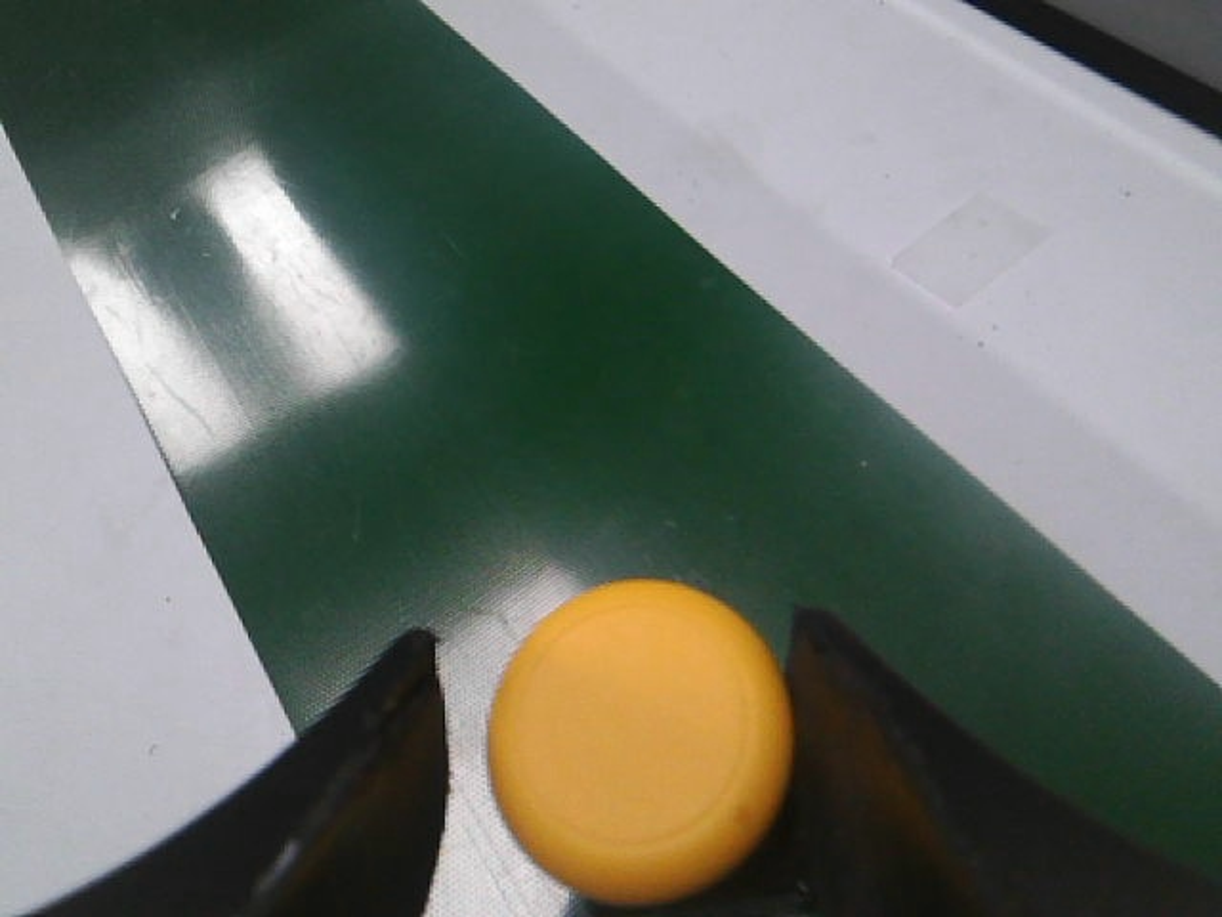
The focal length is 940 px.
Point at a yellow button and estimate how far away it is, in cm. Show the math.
Position in the image: (642, 725)
Endpoints: (489, 743), (791, 743)
Size in the image = 791 − 489 = 302 px
True size ≈ 3.7 cm
Distance = focal length × true size / size in the image = 940 × 3.7 / 302 = 11.5 cm
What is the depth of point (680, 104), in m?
0.390
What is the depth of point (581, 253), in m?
0.260
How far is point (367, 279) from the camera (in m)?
0.268
